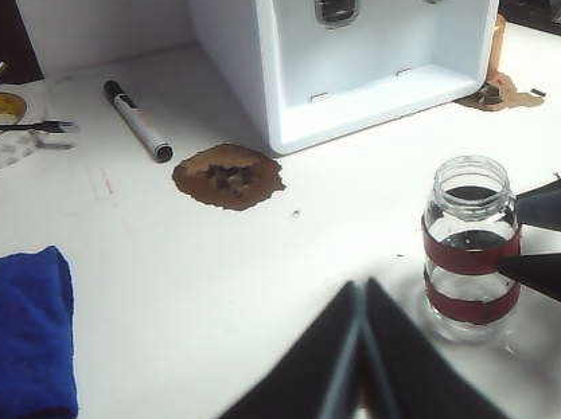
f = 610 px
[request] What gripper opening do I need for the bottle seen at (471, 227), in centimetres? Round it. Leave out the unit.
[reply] 6
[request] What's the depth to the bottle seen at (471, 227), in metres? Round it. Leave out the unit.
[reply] 0.38
